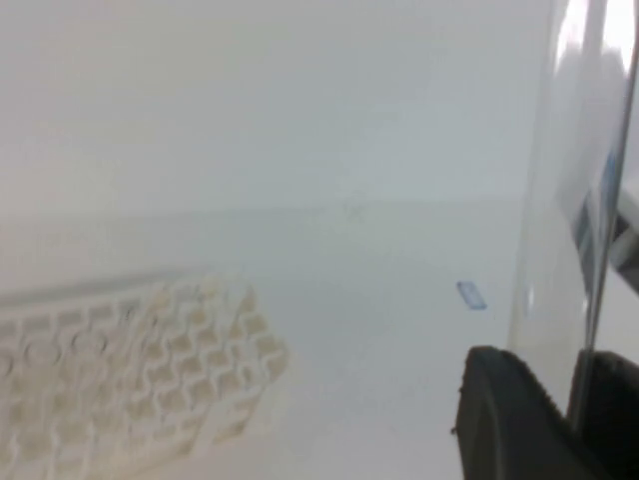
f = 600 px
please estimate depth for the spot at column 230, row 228 62.1 centimetres
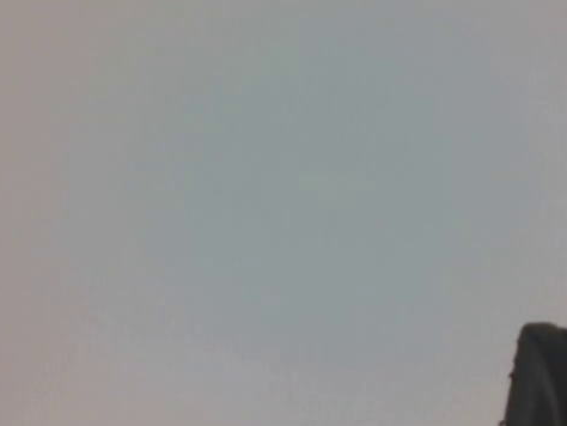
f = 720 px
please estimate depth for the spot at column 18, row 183 49.1 centimetres
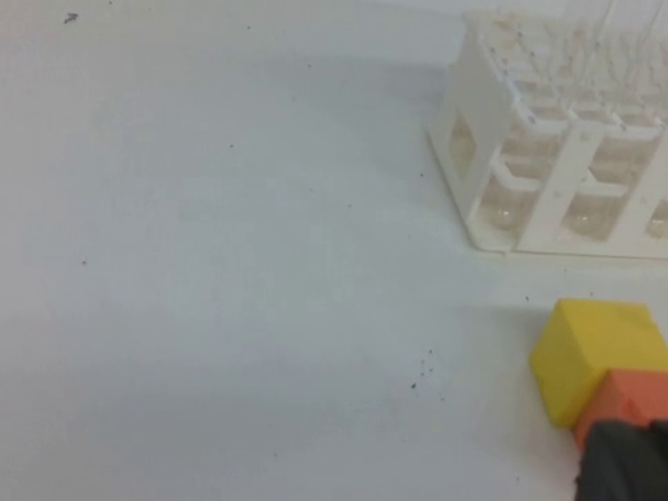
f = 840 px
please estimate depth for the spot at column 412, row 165 43.3 centimetres
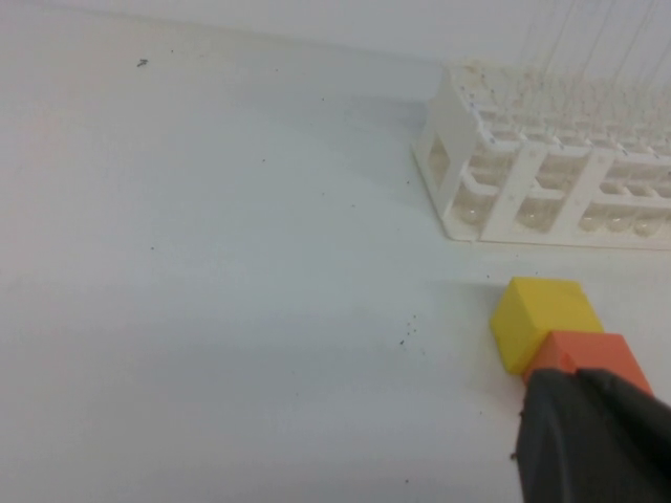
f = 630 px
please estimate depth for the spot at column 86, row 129 41.8 centimetres
